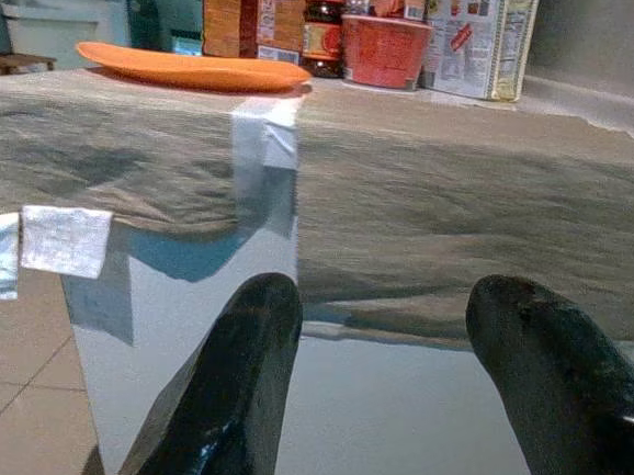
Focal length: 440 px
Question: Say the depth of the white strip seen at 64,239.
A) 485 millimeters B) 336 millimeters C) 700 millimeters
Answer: B) 336 millimeters

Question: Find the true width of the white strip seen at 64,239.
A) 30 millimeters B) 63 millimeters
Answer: B) 63 millimeters

